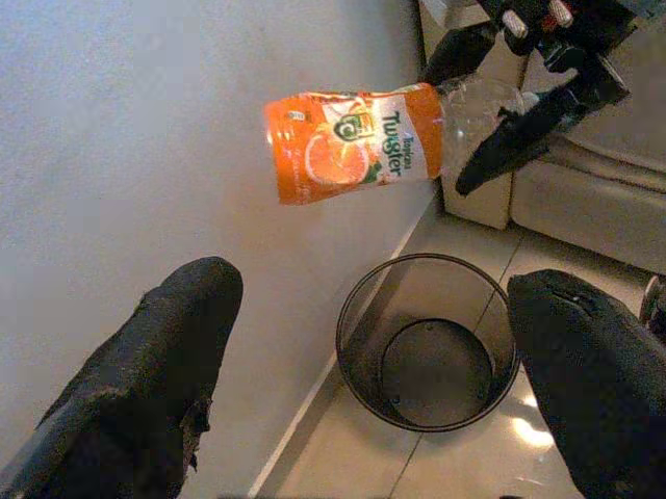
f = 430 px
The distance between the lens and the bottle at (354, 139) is 8.7 inches.
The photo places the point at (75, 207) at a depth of 11.0 inches.
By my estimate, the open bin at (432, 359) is 31.4 inches from the camera.
